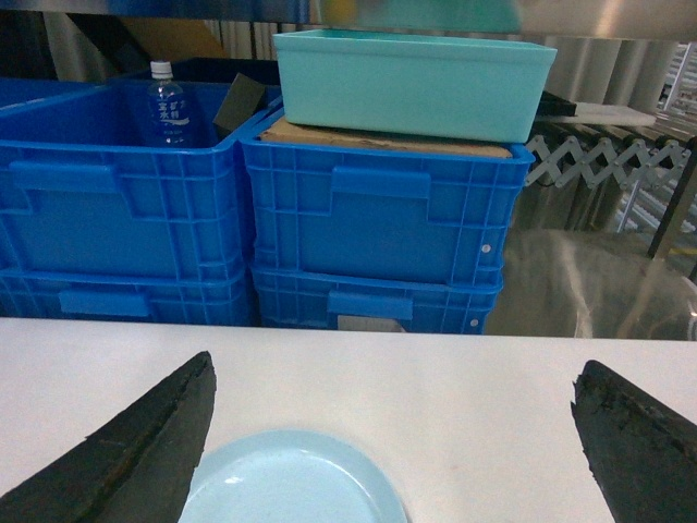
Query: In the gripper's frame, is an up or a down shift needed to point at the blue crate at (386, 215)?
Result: down
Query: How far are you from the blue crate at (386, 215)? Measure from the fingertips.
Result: ~0.402 meters
